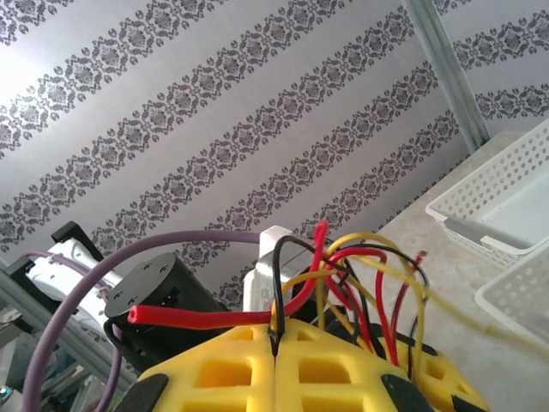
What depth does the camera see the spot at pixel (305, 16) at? approximately 27.3 in
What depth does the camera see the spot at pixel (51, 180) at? approximately 25.2 in
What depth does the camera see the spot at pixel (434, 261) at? approximately 23.2 in
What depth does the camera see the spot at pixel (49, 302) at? approximately 16.1 in
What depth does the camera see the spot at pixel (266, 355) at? approximately 2.8 in
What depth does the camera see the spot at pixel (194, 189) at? approximately 28.1 in
